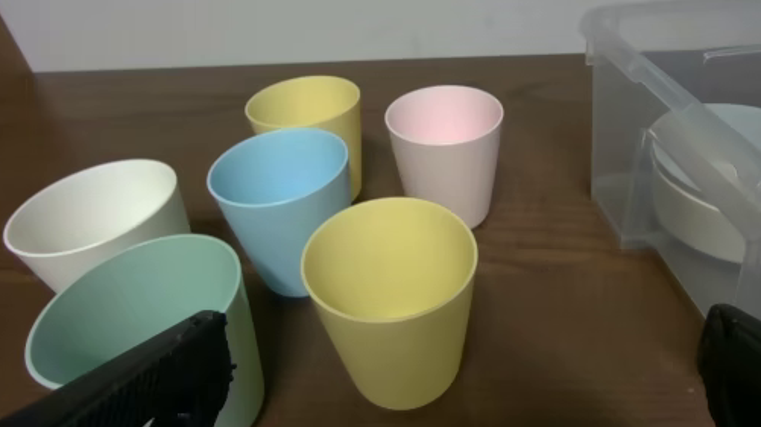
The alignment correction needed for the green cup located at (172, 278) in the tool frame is 5.3in left and 3.2in down.
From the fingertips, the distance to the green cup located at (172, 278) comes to 7.6in.
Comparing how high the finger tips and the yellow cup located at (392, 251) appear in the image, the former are lower.
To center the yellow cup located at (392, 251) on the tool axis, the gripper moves 1.2in left and 3.2in down.
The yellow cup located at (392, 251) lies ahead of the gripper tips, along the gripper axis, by 5.3in.
